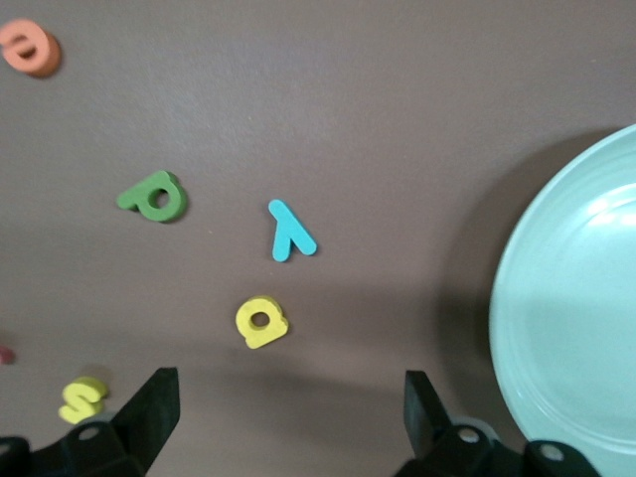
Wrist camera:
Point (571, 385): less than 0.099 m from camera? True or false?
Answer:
false
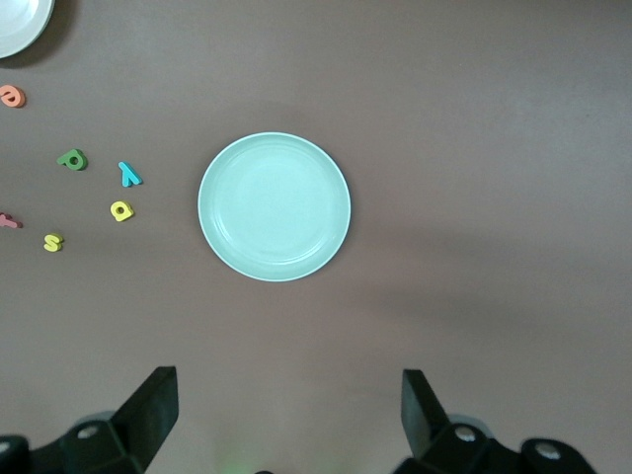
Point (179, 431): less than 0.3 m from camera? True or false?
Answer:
false
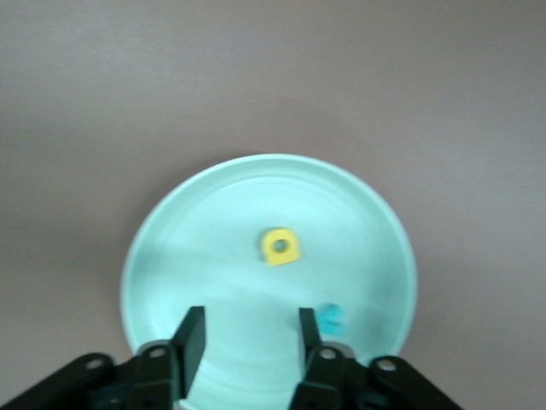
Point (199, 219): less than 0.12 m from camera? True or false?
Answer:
false
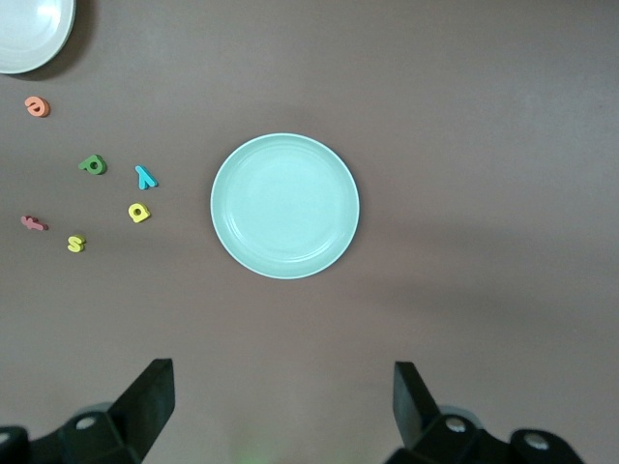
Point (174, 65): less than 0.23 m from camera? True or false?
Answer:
false
